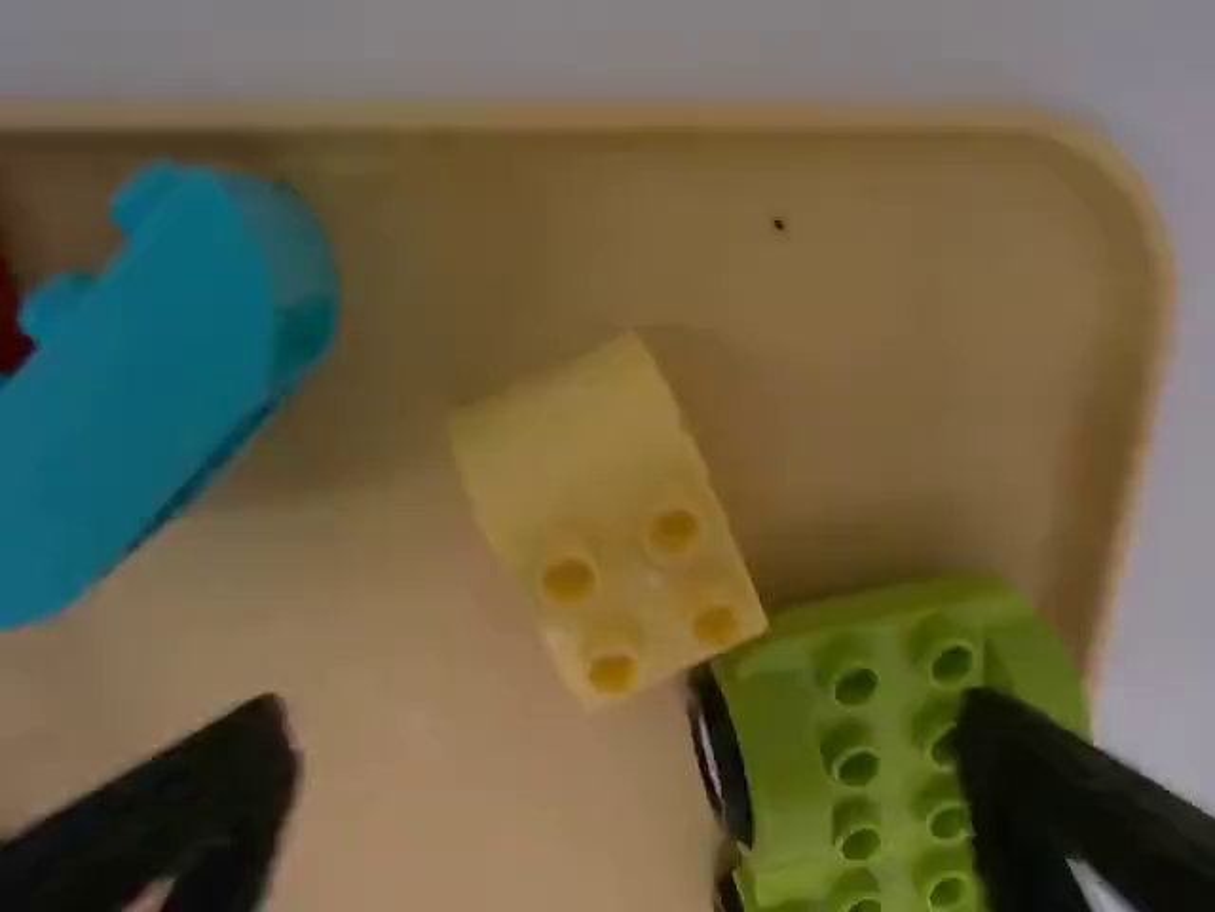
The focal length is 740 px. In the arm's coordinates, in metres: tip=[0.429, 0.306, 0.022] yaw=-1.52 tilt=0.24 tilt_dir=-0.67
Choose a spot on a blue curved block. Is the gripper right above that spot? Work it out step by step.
Blue curved block: pixel (171, 352)
Going straight down, the gripper lands at: (607, 657)
Gap right in the picture ≈ -0.050 m
Gap up in the picture ≈ 0.049 m
Picture right, in the arm's axes = (cos(yaw), sin(yaw)) = (cos(-1.52), sin(-1.52)) = (0.051, -0.999)
Picture up, in the arm's axes = (-sin(yaw), cos(yaw)) = (0.999, 0.051)
Move = gap right × picture right + gap up × picture up = -0.050 × (0.051, -0.999) + 0.049 × (0.999, 0.051) = (0.046, 0.052) m
New position = tip + move = (0.429, 0.306) + (0.046, 0.052) = (0.475, 0.358) m
Length of the move = √(0.046² + 0.052²) = 0.069 m
Lined up (within 0.02 m)? 0.069 ≥ 0.02, so no
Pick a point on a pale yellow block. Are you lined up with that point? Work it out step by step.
Pale yellow block: pixel (583, 474)
Going straight down, the gripper lands at: (607, 657)
Gap right in the picture ≈ -0.003 m
Gap up in the picture ≈ 0.028 m
Picture right, in the arm's axes = (cos(yaw), sin(yaw)) = (cos(-1.52), sin(-1.52)) = (0.051, -0.999)
Picture up, in the arm's axes = (-sin(yaw), cos(yaw)) = (0.999, 0.051)
Move = gap right × picture right + gap up × picture up = -0.003 × (0.051, -0.999) + 0.028 × (0.999, 0.051) = (0.028, 0.004) m
New position = tip + move = (0.429, 0.306) + (0.028, 0.004) = (0.457, 0.310) m
Length of the move = √(0.028² + 0.004²) = 0.028 m
Lined up (within 0.02 m)? 0.028 ≥ 0.02, so no
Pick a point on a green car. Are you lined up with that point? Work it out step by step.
Green car: pixel (824, 717)
Going straight down, the gripper lands at: (607, 657)
Gap right in the picture ≈ 0.036 m
Gap up in the picture ≈ -0.014 m
Picture right, in the arm's axes = (cos(yaw), sin(yaw)) = (cos(-1.52), sin(-1.52)) = (0.051, -0.999)
Picture up, in the arm's axes = (-sin(yaw), cos(yaw)) = (0.999, 0.051)
Move = gap right × picture right + gap up × picture up = 0.036 × (0.051, -0.999) + (-0.014) × (0.999, 0.051) = (-0.012, -0.037) m
New position = tip + move = (0.429, 0.306) + (-0.012, -0.037) = (0.417, 0.269) m
Length of the move = √((-0.012)² + (-0.037)²) = 0.039 m
Lined up (within 0.02 m)? 0.039 ≥ 0.02, so no
